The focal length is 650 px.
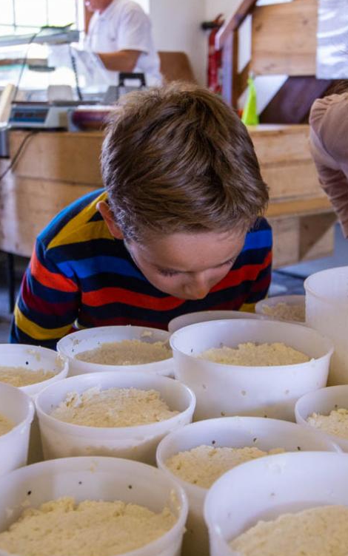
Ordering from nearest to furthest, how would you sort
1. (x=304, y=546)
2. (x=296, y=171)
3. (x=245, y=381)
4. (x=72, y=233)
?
(x=304, y=546)
(x=245, y=381)
(x=72, y=233)
(x=296, y=171)

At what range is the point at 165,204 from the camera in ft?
3.04

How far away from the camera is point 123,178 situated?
0.97 m

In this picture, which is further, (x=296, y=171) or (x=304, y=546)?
(x=296, y=171)

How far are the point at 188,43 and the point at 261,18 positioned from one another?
1.61 metres

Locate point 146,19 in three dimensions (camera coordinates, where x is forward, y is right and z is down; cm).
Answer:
(404, -18, -163)

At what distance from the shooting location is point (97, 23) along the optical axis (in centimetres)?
421

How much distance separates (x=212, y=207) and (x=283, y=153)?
201cm

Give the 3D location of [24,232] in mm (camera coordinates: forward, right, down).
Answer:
(3289, -749, -229)

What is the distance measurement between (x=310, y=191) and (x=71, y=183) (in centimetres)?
109

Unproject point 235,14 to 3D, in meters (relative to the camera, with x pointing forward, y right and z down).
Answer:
(4.26, 0.41, -1.76)

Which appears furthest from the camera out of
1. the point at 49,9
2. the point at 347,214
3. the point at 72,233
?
the point at 49,9

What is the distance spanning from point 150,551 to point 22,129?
2926 mm

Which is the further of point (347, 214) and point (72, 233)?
point (347, 214)

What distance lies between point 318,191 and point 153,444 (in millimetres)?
2543

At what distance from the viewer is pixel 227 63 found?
4593 mm

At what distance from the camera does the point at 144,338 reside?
987mm

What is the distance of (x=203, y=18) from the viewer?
599cm

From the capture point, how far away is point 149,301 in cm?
127

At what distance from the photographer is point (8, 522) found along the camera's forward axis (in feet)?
1.93

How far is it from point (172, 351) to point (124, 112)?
0.39 meters

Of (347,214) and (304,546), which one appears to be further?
(347,214)

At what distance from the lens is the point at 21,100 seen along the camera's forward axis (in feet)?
10.9
